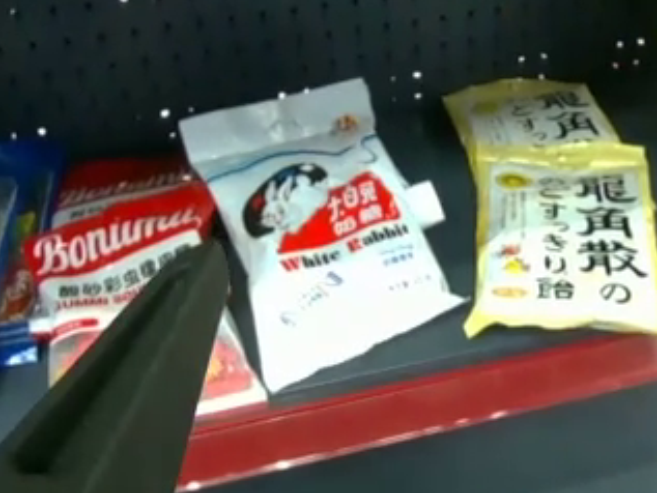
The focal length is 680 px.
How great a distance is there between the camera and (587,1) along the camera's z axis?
0.58 meters

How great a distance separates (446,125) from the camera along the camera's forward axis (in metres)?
0.60

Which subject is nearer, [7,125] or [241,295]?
[241,295]

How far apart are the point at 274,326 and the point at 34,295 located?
0.17m

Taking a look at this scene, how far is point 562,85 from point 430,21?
140 mm

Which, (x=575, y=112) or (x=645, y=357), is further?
(x=575, y=112)

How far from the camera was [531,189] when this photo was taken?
0.49 metres

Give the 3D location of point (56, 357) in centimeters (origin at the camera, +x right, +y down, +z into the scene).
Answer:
(-15.9, 6.8, 43.2)

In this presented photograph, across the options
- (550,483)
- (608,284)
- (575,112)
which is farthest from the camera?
(550,483)

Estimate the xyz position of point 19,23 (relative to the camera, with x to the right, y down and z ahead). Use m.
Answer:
(-0.218, -0.159, 0.544)

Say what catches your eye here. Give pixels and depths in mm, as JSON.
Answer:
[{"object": "white bag", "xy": [324, 224], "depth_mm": 465}, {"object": "yellow packet", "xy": [564, 224], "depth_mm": 458}]

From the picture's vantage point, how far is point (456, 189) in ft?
1.74

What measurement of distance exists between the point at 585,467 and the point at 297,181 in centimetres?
51.2

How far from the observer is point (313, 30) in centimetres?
57.2

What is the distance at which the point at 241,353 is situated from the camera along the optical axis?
1.401 ft

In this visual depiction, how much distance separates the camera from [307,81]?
1.967 feet

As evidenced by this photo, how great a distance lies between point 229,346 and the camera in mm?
428

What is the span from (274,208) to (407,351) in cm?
13.2
